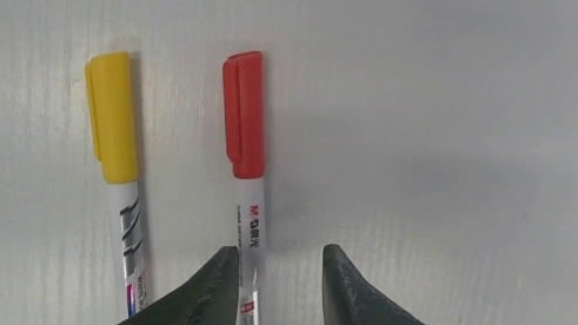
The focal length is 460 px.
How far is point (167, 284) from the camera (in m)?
0.17
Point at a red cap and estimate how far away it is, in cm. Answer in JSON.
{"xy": [241, 72], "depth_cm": 14.3}
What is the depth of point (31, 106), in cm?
14.8
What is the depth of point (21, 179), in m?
0.15
